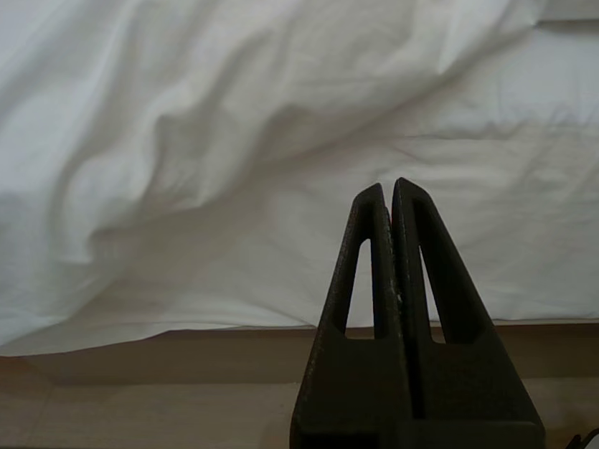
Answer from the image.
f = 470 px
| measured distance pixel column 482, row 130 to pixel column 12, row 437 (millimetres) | 851 |
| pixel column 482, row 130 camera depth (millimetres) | 346 |
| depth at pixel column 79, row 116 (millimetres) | 267 |
